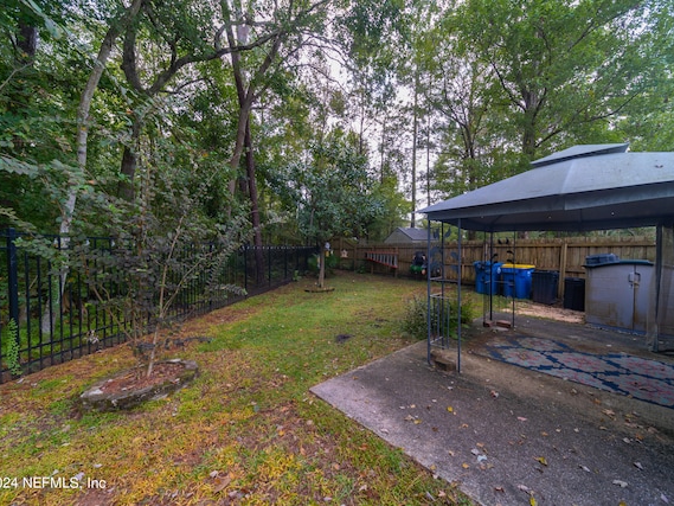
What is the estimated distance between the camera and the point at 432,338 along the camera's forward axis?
13.2ft

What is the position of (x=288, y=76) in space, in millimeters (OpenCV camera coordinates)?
(-1386, -5199, 8022)

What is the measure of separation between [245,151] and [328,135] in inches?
290

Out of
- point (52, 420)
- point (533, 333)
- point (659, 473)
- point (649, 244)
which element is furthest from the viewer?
point (649, 244)

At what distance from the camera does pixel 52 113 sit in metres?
4.21

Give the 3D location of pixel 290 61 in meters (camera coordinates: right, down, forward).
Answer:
(-1.33, -5.70, 8.08)

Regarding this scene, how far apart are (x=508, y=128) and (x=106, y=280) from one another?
10807 mm

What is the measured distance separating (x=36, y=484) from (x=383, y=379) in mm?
2601

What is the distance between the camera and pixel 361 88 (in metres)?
8.33

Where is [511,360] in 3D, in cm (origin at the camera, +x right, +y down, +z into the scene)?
(221, 136, 325)

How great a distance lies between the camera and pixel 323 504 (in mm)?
1549

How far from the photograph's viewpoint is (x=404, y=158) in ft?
53.0

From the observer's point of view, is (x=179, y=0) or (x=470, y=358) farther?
(x=179, y=0)

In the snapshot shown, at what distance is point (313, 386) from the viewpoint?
281 cm

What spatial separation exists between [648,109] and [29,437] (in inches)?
500

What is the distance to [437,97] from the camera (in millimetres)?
11429

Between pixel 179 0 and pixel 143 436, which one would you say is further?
pixel 179 0

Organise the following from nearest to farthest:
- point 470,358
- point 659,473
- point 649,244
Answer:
point 659,473
point 470,358
point 649,244

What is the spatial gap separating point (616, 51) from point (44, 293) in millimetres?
13811

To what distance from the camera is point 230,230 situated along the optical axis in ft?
10.9

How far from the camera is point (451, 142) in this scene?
1329 centimetres

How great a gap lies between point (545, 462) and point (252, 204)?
26.3ft
